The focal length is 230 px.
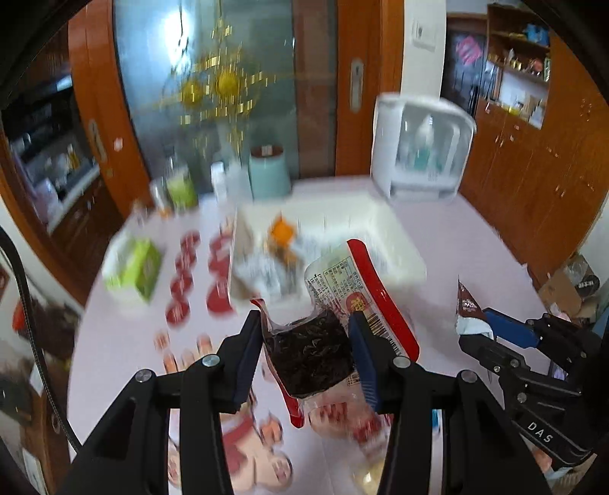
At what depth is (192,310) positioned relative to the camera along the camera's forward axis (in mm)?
411

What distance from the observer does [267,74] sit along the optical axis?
474mm

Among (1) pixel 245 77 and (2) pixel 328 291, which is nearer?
(2) pixel 328 291

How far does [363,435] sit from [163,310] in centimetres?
42.8

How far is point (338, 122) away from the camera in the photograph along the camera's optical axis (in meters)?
0.601

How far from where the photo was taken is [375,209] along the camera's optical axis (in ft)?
1.698

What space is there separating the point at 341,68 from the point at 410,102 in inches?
8.53

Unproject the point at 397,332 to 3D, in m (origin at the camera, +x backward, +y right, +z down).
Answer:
(-0.129, 0.058, 0.045)

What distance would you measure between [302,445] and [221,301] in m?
0.296

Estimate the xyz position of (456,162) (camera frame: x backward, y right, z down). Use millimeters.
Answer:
(-511, 429, -267)

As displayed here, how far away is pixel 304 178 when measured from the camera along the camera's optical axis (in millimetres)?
755

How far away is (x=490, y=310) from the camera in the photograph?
143 millimetres

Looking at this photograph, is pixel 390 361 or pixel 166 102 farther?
pixel 166 102

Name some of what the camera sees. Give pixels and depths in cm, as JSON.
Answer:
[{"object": "white rectangular plastic bin", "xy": [385, 236], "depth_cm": 48.7}, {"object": "blurred green-and-white tissue box", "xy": [133, 269], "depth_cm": 39.6}, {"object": "pink bench", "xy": [475, 244], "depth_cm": 51.2}]

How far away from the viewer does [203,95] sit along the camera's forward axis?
47.8 cm

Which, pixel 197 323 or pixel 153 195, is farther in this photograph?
pixel 153 195

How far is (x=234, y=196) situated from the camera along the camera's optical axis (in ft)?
1.981

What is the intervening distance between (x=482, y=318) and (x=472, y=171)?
2.337 meters
